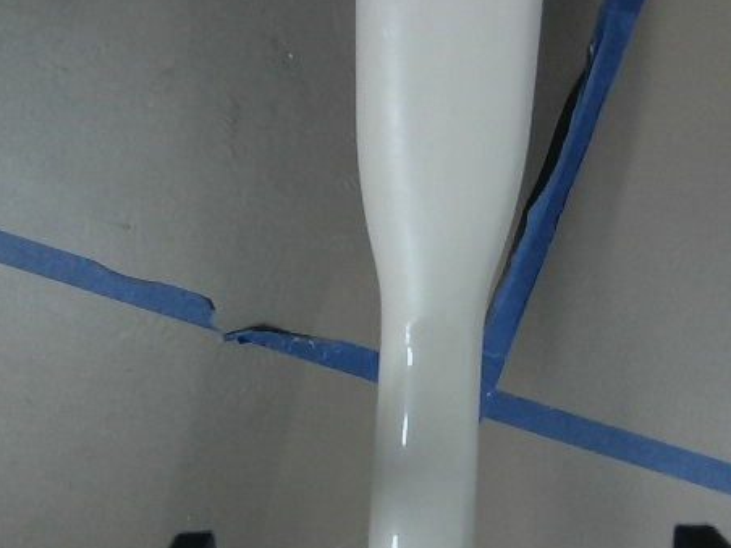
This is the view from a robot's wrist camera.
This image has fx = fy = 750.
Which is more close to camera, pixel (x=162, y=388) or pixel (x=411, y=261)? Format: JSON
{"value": "pixel (x=411, y=261)"}
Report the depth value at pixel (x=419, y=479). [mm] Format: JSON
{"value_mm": 160}
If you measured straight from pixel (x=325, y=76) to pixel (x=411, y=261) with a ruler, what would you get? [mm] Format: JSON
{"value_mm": 73}
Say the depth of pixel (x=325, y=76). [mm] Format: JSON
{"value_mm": 208}
